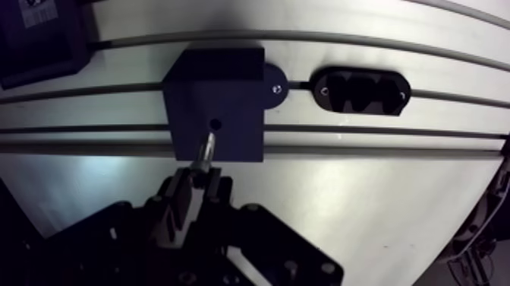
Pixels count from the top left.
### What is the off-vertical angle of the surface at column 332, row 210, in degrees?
roughly 90°

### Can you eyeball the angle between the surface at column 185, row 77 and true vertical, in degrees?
roughly 6°

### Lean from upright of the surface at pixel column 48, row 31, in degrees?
roughly 86°

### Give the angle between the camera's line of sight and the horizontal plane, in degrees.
roughly 55°

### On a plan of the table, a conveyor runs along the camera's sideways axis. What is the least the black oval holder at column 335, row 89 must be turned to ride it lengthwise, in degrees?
roughly 11°

